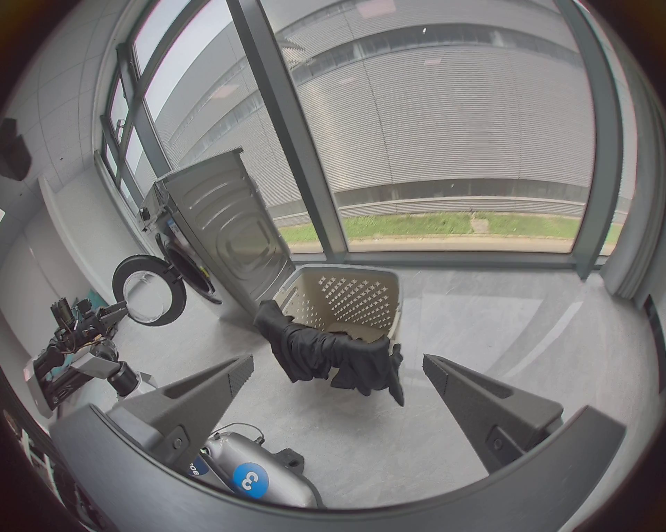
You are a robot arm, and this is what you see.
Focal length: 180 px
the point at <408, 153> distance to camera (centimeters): 65.2
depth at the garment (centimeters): 40.7
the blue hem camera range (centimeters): blue hem not found
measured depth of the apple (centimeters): can't see any apple
